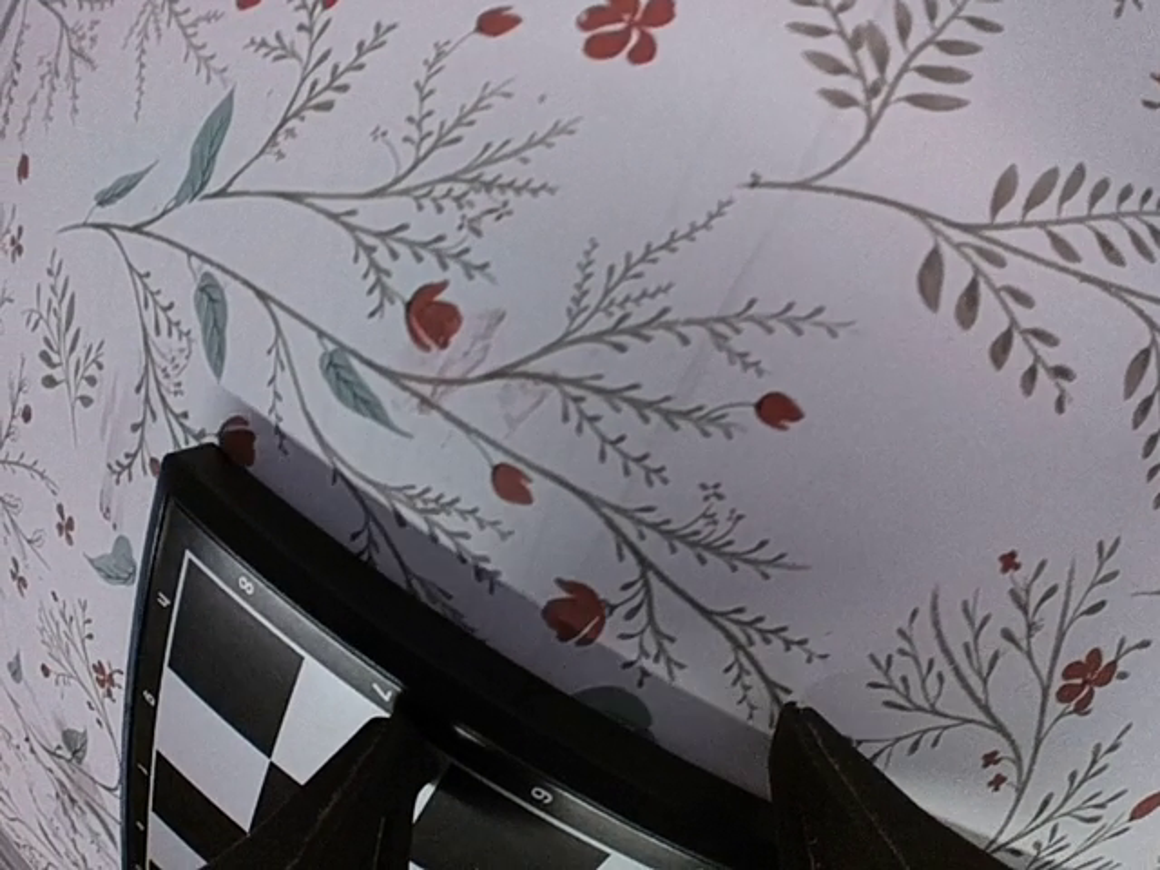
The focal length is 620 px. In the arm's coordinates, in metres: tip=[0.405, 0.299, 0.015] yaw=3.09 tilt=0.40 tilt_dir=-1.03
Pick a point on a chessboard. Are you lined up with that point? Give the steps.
Chessboard: at (251, 693)
Where the gripper would land: (591, 747)
Gap right in the image ≈ -0.065 m
Gap up in the image ≈ 0.003 m
Image right, in the arm's axes = (cos(yaw), sin(yaw)) = (cos(3.09), sin(3.09)) = (-0.999, 0.052)
Image up, in the arm's axes = (-sin(yaw), cos(yaw)) = (-0.052, -0.999)
Move = gap right × image right + gap up × image up = -0.065 × (-0.999, 0.052) + 0.003 × (-0.052, -0.999) = (0.065, -0.006) m
Target = tip + move = (0.405, 0.299) + (0.065, -0.006) = (0.470, 0.293) m
Length of the move = √(0.065² + (-0.006)²) = 0.065 m
Lined up (within 0.02 m)? 0.065 ≥ 0.02, so no
